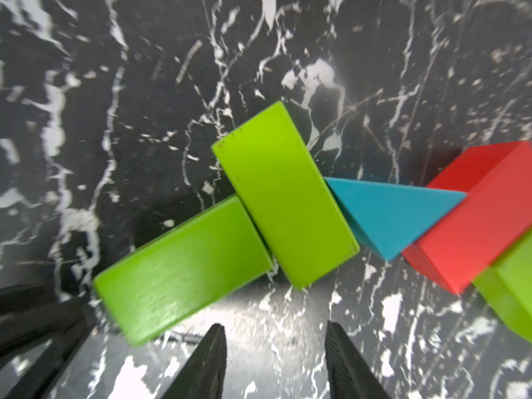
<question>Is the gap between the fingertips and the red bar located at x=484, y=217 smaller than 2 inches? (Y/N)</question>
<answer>N</answer>
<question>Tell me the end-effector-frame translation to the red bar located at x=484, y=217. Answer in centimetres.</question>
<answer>right 7.9; up 3.6; forward 2.5</answer>
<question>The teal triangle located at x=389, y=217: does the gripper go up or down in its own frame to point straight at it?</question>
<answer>up</answer>
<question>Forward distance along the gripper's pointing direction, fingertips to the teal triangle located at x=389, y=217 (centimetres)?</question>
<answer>2.1</answer>
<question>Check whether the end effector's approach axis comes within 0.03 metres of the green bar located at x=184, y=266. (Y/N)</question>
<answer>N</answer>
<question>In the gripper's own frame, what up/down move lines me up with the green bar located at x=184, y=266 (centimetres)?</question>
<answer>up 2.5</answer>
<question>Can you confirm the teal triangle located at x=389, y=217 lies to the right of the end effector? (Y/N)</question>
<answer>Y</answer>
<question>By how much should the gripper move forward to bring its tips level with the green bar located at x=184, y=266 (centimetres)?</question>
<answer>0.9</answer>
